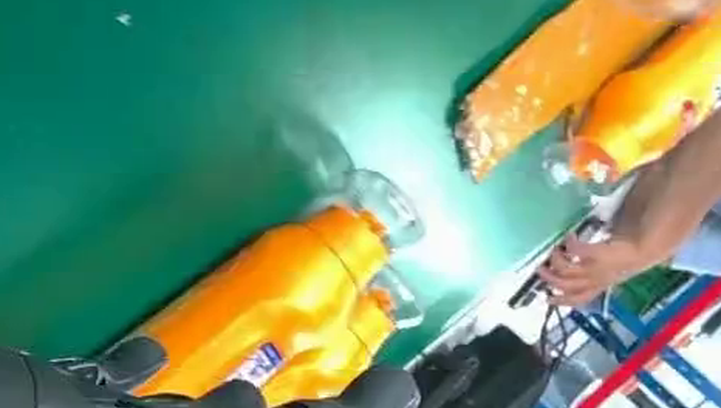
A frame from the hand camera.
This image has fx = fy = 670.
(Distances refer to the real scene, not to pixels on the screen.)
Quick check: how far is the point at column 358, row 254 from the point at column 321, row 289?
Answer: It's about 3.3 cm.
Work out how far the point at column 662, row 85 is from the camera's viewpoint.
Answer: Depth: 57.1 cm.
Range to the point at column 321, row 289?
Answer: 37.3 cm from the camera.
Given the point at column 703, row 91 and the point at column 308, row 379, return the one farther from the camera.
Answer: The point at column 703, row 91, it's more distant.
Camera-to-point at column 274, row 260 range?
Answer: Close to 36.7 cm.
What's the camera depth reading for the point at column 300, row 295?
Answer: The camera is 36.6 cm from the point at column 300, row 295.
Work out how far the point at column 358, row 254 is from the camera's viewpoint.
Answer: Around 39.1 cm.
